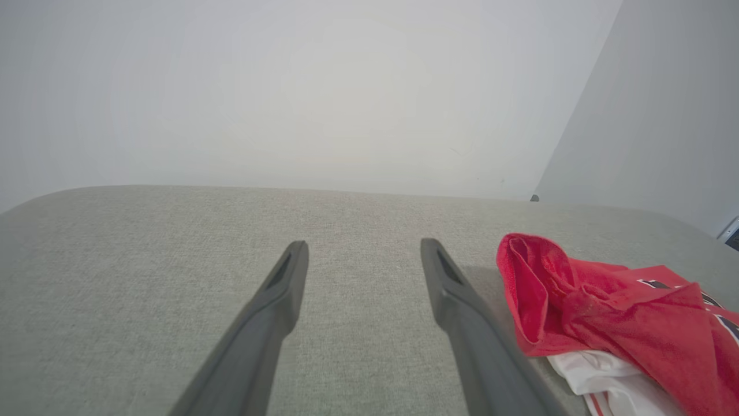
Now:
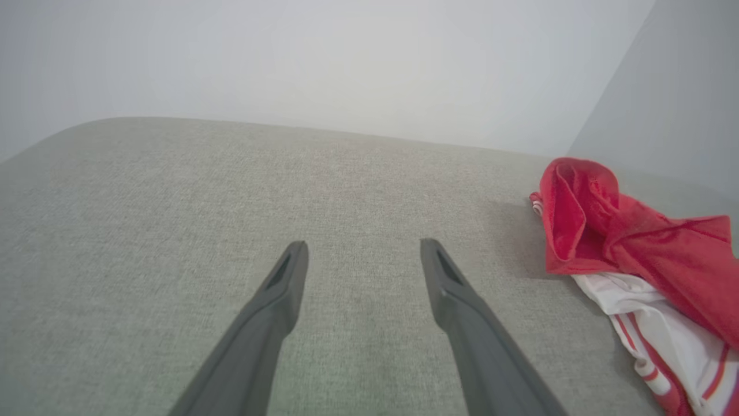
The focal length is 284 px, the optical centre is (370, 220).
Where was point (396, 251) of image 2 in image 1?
[368, 339]
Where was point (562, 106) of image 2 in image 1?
[526, 147]
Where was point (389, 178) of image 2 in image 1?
[361, 248]
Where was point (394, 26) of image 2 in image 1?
[362, 84]
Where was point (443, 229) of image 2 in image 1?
[415, 307]
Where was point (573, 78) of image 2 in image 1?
[534, 122]
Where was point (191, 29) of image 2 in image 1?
[161, 91]
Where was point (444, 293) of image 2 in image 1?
on the gripper
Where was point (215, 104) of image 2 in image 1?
[186, 160]
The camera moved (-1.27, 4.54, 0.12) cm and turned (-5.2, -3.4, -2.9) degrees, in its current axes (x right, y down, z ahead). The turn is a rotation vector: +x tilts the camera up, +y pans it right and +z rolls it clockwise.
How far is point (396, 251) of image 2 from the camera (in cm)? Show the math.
Match in image 1: (368, 339)
Lens distortion: small
Corrected for the turn = (368, 339) rotated by (5.2, 3.4, 2.9) degrees = (379, 310)
Shift in y = 310 - 251 = 59 px
Pixels from centre = 310 - 220 = 90 px
Depth = (focal length * move down - pixels from centre * move ahead) / shift = (284 * 4.54 - 90 * 0.12) / 59 = (1289.36 - 10.8) / 59 = 1278.56 / 59 = 21.7 cm
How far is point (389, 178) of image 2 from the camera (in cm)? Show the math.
Match in image 1: (361, 248)
Lens distortion: small
Corrected for the turn = (361, 248) rotated by (5.2, 3.4, 2.9) degrees = (377, 222)
Shift in y = 222 - 178 = 44 px
Pixels from centre = 222 - 220 = 2 px
Depth = (focal length * move down - pixels from centre * move ahead) / shift = (284 * 4.54 - 2 * 0.12) / 44 = (1289.36 - 0.24) / 44 = 1289.12 / 44 = 29.3 cm
